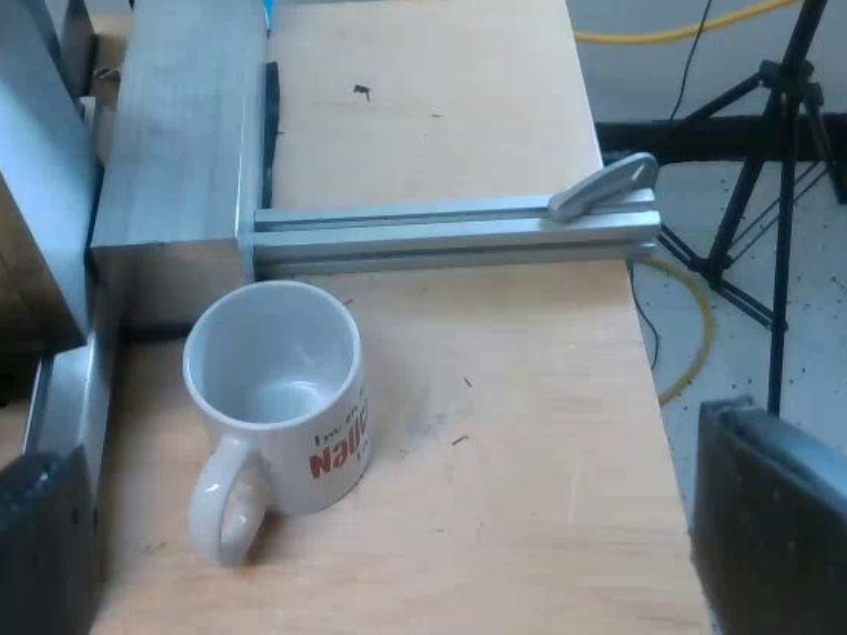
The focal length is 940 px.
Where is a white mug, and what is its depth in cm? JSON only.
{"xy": [279, 374], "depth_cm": 48.7}
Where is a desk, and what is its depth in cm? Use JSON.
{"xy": [478, 97], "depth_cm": 66.0}
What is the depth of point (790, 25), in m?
1.376
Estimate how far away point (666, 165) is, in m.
1.572
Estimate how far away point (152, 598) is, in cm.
45.6
